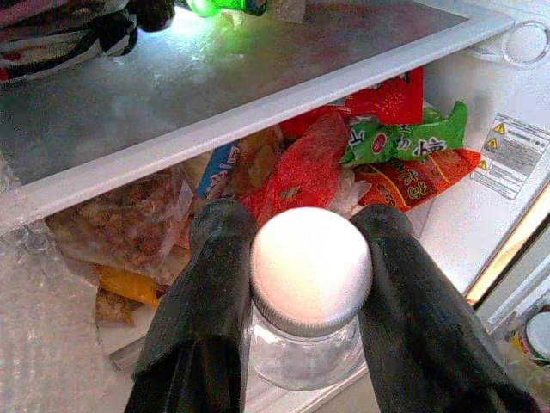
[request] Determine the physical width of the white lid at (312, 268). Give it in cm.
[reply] 2.6 cm wide.
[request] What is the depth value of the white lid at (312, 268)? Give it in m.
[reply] Approximately 0.075 m.
